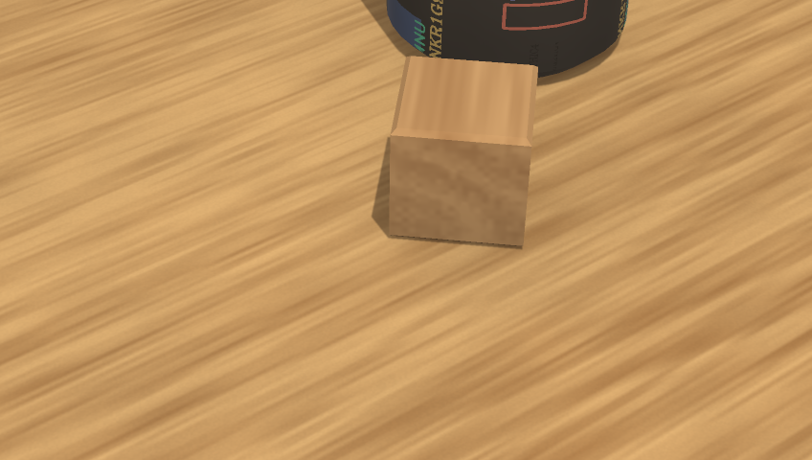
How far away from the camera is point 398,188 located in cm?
37.1

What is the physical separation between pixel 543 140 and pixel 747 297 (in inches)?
3.01

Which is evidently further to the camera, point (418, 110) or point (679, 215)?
point (679, 215)

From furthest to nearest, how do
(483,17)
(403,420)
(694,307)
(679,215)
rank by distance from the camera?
(483,17)
(679,215)
(694,307)
(403,420)

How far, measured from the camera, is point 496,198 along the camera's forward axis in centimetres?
37.0

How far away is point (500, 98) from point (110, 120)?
0.11m

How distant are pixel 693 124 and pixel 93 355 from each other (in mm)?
177

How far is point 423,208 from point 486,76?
3.6 cm

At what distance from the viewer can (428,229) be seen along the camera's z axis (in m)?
0.38

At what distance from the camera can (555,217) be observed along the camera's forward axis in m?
0.39

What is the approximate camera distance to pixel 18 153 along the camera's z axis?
40.6 cm

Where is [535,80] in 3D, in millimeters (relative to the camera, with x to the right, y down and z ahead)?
(32, -37, 379)

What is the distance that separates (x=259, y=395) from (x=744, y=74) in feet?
0.60

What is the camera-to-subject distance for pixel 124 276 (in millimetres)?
370

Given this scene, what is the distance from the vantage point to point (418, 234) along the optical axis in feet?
1.25

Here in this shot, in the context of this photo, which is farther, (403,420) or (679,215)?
(679,215)

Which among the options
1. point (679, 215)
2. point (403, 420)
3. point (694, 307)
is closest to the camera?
point (403, 420)

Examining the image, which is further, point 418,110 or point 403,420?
point 418,110

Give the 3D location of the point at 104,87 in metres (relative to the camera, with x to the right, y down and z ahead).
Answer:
(-0.085, -0.040, 0.430)

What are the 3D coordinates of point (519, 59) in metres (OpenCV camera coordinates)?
(0.031, -0.047, 0.425)

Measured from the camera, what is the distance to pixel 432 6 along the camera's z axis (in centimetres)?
42.4

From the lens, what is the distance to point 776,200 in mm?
396

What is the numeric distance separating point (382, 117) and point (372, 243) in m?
0.05
